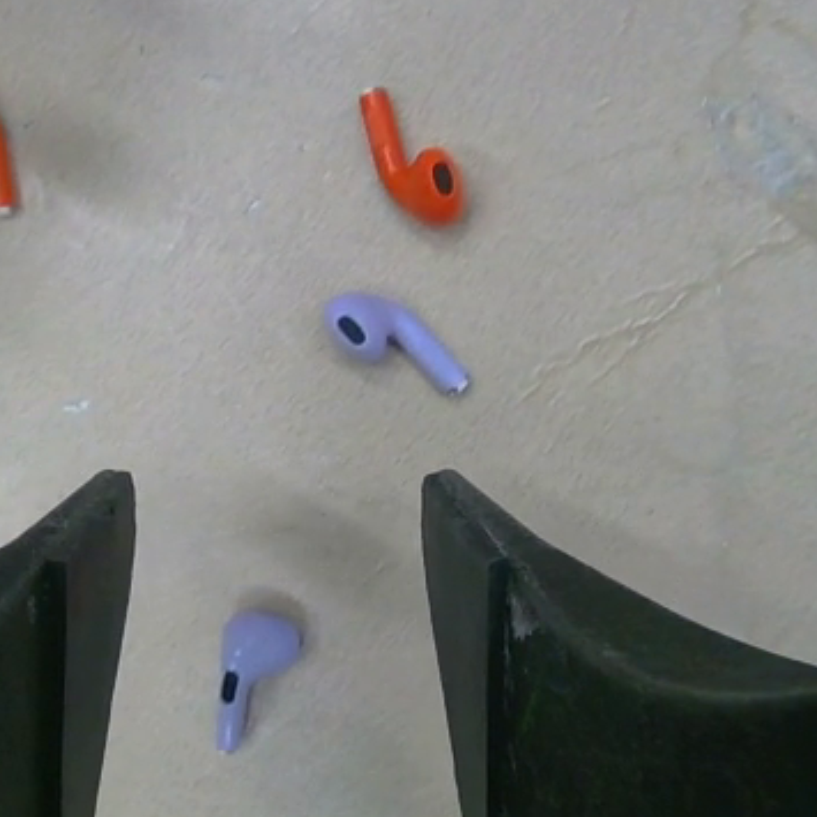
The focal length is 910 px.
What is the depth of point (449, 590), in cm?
12.4
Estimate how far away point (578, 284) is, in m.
0.186
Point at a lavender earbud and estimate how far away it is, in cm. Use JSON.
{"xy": [364, 323], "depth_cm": 17.7}
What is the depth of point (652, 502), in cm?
18.7
